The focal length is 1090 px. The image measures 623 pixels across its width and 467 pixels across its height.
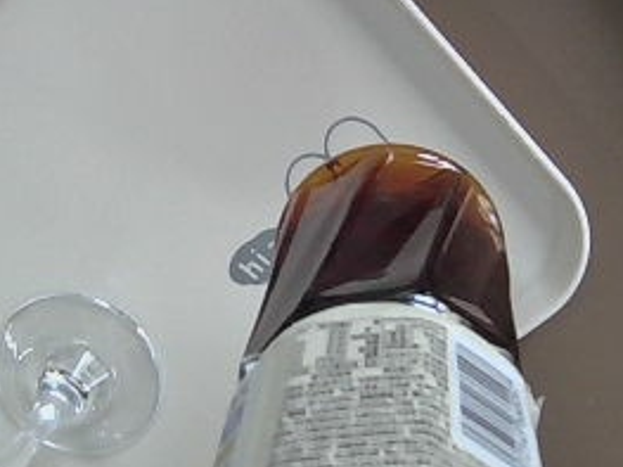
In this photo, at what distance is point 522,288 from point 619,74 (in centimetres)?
8.3

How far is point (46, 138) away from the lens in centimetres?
41.2

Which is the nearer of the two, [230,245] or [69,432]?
[230,245]

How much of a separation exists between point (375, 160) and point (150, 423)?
20.5 centimetres

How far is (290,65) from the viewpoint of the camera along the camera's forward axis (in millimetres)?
391

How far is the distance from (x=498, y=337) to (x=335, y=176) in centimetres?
7.8

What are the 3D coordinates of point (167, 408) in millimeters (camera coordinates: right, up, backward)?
(-59, -72, -443)

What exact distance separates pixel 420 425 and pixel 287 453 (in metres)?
0.02

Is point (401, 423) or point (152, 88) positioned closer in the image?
point (401, 423)

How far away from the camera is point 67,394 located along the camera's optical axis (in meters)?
0.45

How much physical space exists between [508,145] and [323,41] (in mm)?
75

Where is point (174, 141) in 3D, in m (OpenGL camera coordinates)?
(-0.051, 0.034, -0.406)

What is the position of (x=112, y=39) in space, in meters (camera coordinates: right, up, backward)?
(-0.072, 0.070, -0.396)

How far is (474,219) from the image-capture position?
0.850 feet

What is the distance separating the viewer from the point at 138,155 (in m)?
0.41

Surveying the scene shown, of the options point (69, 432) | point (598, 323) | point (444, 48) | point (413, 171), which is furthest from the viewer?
point (69, 432)

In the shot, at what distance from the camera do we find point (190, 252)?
1.377 feet

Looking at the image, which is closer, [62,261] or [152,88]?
[152,88]

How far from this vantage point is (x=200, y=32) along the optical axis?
39.1 centimetres

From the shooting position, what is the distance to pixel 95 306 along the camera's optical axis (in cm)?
43.2

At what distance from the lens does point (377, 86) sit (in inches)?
15.34

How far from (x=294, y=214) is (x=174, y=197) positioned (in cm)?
14.2

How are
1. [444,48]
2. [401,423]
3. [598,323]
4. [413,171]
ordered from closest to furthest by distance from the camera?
[401,423]
[413,171]
[444,48]
[598,323]
